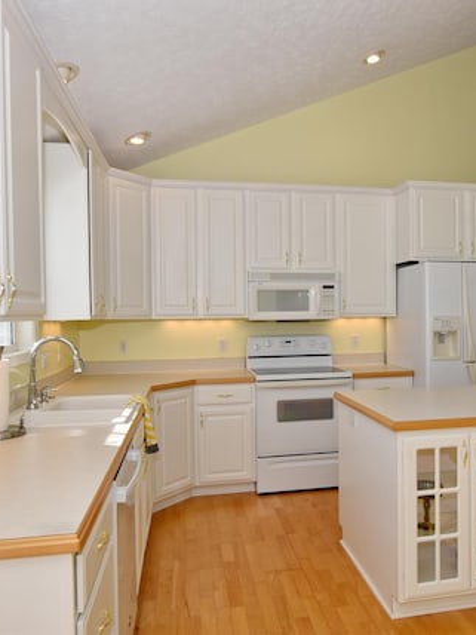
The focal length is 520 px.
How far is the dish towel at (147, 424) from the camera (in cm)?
254.1
